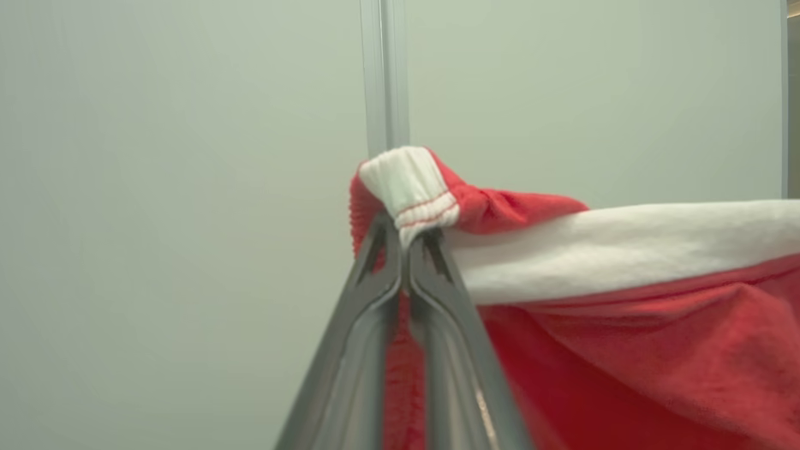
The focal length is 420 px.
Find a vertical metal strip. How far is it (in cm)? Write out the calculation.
Position in the image: (391, 27)
Edge pixels: (363, 29), (405, 27)
Size in the image = √((405 - 363)² + (29 - 27)²) = 42 px
Actual size ≈ 6.8 cm
Depth = focal length · actual size / size in the image = 420 · 6.8 / 42 = 68.0 cm
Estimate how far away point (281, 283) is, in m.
0.610
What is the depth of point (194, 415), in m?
0.576
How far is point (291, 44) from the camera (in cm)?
60.6
